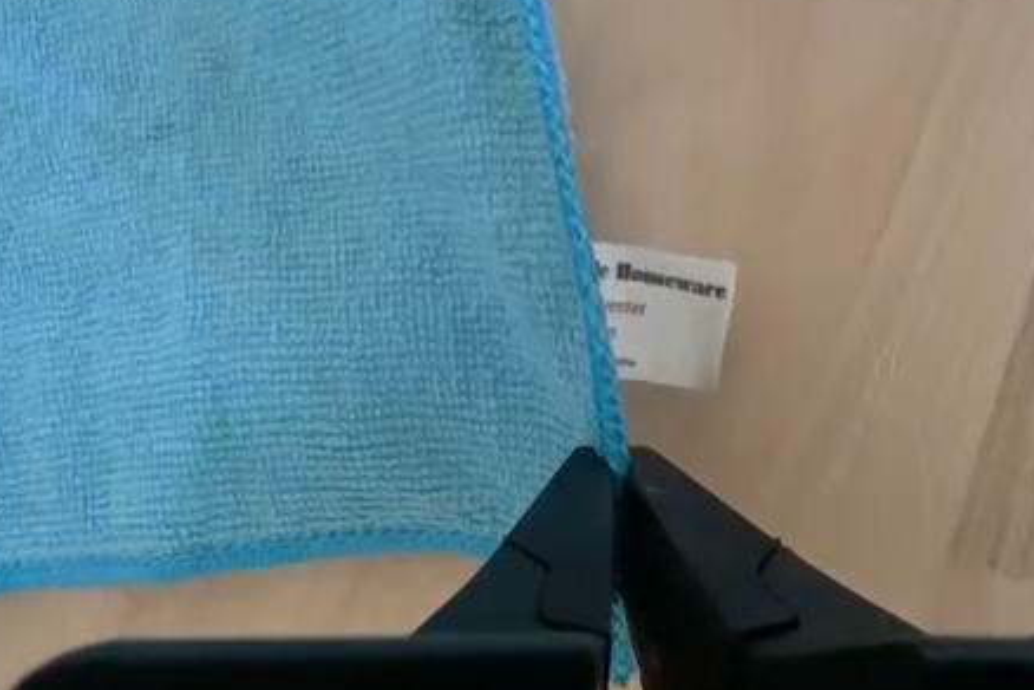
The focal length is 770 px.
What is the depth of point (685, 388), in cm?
13.0
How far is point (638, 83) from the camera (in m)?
0.133
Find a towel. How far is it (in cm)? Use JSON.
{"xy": [194, 336], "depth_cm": 13.7}
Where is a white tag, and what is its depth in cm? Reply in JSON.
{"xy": [666, 291], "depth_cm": 13.1}
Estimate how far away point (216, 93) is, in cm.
13.9
